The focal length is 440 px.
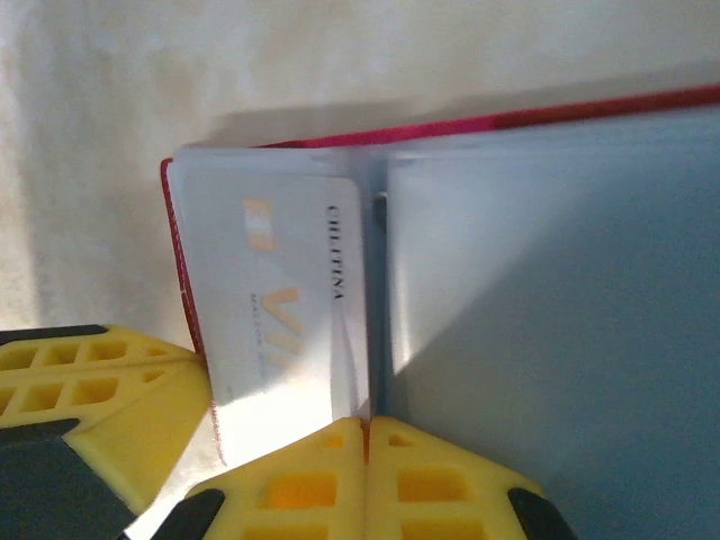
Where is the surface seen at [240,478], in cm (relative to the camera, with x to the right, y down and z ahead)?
(-1.8, 3.1, 6.6)

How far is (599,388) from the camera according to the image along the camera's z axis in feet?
0.223

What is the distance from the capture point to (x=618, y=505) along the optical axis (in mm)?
71

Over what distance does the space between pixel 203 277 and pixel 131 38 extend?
0.085 metres

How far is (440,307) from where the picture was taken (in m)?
0.080

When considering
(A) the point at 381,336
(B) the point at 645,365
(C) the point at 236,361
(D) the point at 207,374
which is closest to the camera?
(B) the point at 645,365

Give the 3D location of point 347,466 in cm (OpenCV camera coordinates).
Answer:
(-0.2, 3.0, 7.0)

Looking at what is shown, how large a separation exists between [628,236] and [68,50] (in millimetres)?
199

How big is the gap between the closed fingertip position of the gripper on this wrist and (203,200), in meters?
0.065

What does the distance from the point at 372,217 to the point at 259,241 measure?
0.027 metres

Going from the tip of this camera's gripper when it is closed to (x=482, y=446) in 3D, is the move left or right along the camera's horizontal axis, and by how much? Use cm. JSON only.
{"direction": "right", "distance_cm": 2.3}

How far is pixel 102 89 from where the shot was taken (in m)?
0.156

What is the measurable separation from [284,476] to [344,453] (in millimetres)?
10

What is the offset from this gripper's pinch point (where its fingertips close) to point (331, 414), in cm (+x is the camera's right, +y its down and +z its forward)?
(-0.7, -0.6, 0.1)

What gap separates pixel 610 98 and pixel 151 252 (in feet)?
0.492

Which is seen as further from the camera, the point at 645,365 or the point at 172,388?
the point at 172,388

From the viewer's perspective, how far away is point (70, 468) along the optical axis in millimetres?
105

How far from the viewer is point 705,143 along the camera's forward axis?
0.053 m

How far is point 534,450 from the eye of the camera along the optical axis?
3.06 inches

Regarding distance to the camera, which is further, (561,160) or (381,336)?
(381,336)

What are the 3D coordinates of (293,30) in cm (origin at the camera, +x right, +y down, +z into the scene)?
(-1.4, -5.2, 9.4)

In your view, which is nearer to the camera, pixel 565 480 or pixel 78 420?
pixel 565 480

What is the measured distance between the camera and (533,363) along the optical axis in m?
0.074

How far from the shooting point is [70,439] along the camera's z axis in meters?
0.101

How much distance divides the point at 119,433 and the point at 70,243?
144 mm

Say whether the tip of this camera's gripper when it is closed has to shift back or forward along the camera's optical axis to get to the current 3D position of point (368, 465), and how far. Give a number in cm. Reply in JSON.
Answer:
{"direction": "back", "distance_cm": 2.3}

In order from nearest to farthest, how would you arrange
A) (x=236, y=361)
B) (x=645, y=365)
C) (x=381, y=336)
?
(x=645, y=365)
(x=381, y=336)
(x=236, y=361)
